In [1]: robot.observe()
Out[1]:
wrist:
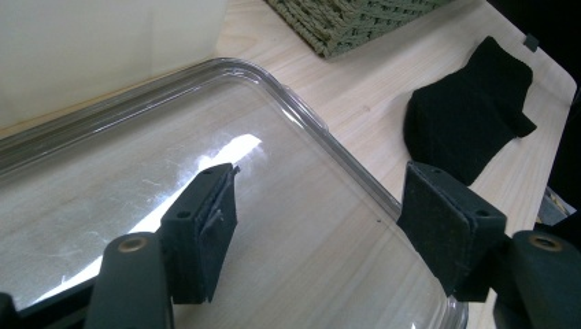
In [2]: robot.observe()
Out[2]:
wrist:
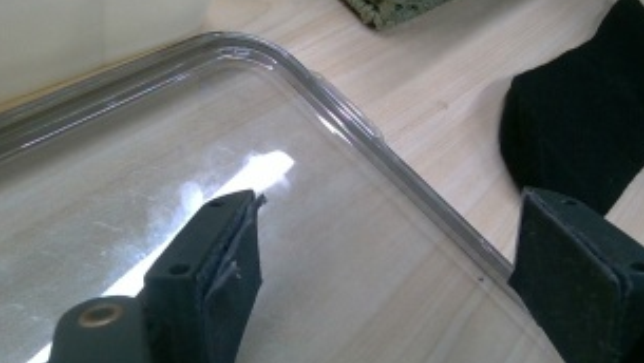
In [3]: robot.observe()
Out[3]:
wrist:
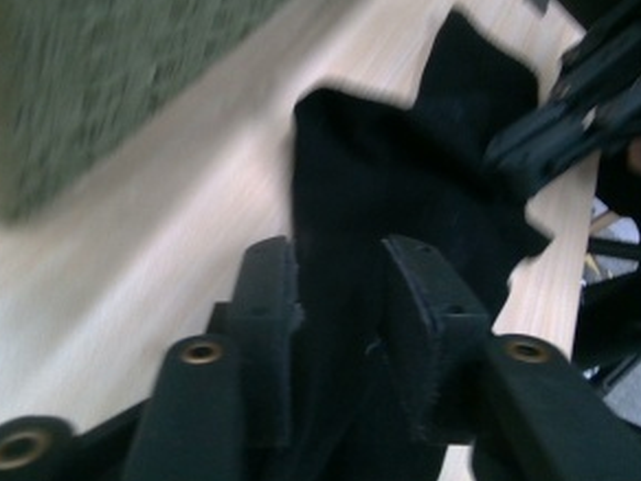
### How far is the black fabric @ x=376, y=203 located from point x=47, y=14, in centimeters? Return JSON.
{"estimate_cm": 13.0}

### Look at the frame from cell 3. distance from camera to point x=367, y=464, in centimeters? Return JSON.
{"estimate_cm": 12.6}

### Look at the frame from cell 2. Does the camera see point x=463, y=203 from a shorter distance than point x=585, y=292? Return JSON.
{"estimate": false}

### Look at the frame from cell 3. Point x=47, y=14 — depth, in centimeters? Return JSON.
{"estimate_cm": 7.1}

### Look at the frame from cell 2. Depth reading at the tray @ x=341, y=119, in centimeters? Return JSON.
{"estimate_cm": 18.9}

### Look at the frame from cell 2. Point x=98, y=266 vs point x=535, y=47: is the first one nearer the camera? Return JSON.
{"estimate": true}

